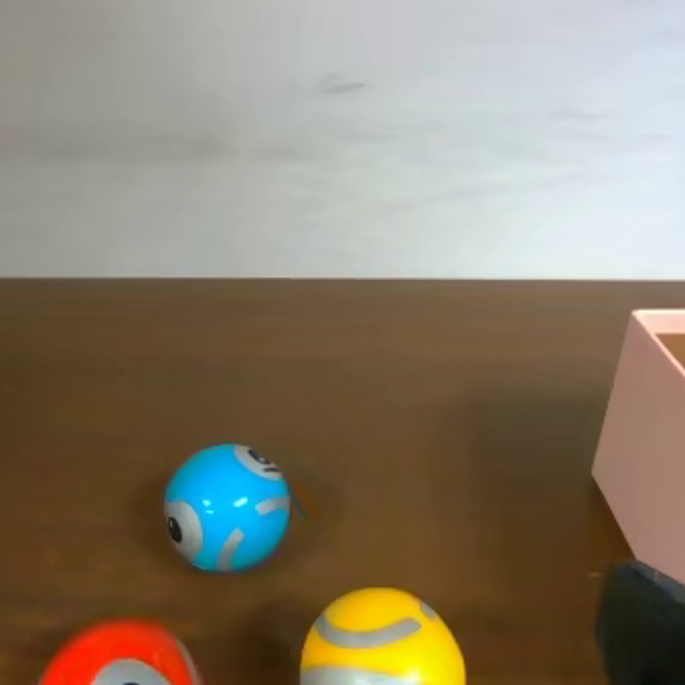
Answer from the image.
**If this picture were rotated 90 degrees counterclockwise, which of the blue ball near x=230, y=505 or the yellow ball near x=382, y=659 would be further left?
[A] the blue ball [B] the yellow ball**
A

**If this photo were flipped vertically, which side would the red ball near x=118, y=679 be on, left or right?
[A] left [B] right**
A

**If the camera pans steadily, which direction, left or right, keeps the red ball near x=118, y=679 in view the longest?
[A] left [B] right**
A

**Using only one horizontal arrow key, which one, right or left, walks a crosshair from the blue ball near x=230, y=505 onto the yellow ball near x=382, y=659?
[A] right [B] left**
A

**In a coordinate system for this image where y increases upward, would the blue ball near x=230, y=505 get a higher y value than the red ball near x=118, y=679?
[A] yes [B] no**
A

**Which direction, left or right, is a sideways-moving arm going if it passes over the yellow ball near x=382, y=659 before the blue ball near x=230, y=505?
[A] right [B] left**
B

